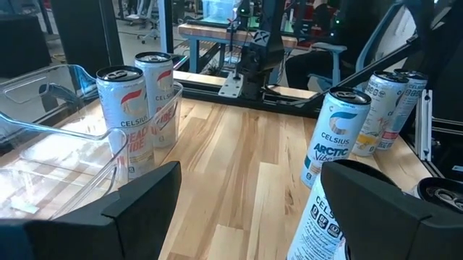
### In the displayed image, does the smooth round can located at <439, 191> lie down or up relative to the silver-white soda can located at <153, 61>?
Down

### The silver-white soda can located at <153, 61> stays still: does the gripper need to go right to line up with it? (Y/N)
N

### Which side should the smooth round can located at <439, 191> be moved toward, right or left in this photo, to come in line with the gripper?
Left

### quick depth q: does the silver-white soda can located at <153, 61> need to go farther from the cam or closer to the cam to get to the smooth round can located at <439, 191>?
Closer

